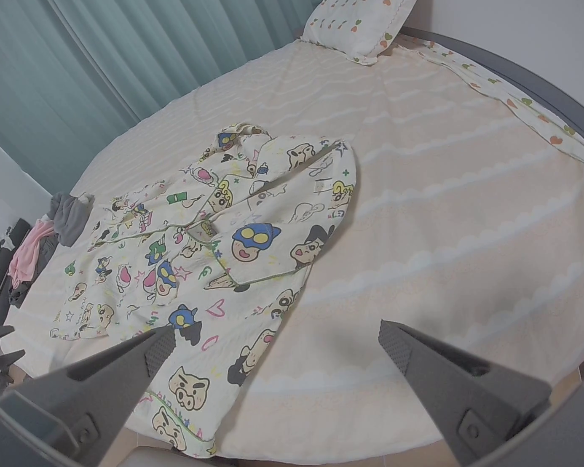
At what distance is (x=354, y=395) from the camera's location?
151 mm

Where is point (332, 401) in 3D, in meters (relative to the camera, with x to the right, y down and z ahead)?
(0.035, 0.136, 0.153)

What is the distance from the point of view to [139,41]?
0.90m

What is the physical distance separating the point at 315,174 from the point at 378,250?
0.12 meters

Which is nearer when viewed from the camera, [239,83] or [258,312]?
[258,312]

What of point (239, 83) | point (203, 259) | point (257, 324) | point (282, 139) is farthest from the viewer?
point (239, 83)

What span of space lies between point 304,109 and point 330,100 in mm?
58

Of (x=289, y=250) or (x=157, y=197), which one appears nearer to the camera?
(x=289, y=250)

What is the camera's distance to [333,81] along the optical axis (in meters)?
0.45

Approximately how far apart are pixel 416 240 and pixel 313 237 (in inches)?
4.03

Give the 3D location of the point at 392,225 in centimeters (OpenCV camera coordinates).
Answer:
(10.5, -0.7, 21.8)

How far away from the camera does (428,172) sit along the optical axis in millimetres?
239

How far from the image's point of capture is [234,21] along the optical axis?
975 millimetres

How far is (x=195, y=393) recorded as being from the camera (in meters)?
0.17

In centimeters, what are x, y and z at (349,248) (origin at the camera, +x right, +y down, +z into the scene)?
(5.9, 1.6, 22.1)

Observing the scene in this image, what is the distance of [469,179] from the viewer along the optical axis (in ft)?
0.71

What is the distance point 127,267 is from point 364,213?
0.37 meters

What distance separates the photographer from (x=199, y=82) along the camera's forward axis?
48.89 inches

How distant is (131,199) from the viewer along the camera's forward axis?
425mm

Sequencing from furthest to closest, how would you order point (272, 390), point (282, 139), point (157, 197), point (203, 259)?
point (157, 197) → point (282, 139) → point (203, 259) → point (272, 390)

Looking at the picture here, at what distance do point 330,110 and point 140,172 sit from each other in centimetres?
57.3

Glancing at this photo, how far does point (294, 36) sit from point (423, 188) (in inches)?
63.26
